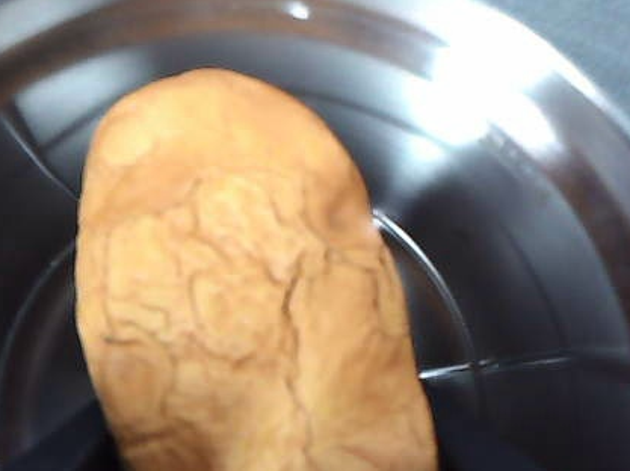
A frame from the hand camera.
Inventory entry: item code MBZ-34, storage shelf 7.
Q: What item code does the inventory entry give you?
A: The item code is MBZ-34.
Q: Work out how far the spot at (313, 361) is from the camera's viewpoint. Tell me briefly.
A: About 9.7 centimeters from the camera.
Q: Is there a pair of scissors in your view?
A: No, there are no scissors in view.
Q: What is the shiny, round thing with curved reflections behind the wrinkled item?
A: A metal bowl or dish
Q: By how much does the camera's distance to the spot at (544, 156) exceed its distance to the spot at (136, 310)? Tell me briefly.
A: Close to 2.4 centimeters.
Q: How much extra depth does the spot at (23, 317) have over the spot at (135, 314)? Tell me briefly.
A: The spot at (23, 317) sits 5.4 centimeters further back.
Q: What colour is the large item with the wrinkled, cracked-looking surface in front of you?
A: Orange-brown
